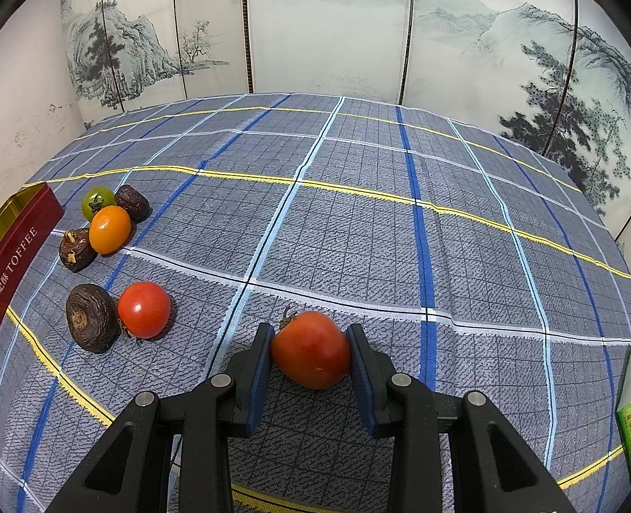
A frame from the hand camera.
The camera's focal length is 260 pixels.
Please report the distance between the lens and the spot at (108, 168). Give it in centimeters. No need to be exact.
27 centimeters from the camera.
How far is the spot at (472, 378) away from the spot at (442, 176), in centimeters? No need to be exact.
It comes to 20 centimeters.
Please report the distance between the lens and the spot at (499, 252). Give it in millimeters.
169 millimeters, roughly.
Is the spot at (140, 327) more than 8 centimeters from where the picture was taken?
Yep
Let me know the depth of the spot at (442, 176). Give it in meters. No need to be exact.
It's 0.24 meters away.
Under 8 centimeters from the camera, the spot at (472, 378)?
Nope
